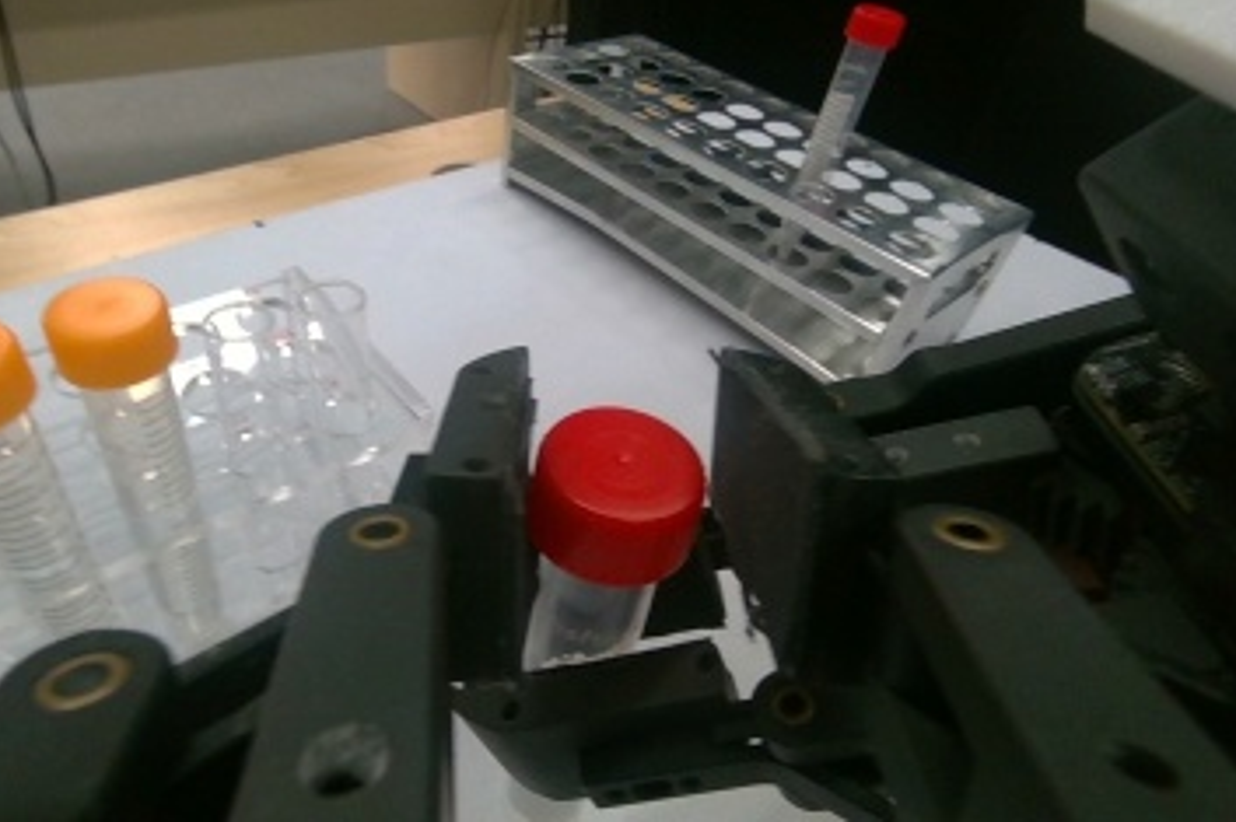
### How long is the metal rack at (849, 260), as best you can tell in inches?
10.0 inches

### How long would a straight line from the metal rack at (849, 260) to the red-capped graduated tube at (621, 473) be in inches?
10.3 inches

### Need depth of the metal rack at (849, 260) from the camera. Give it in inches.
12.6 inches

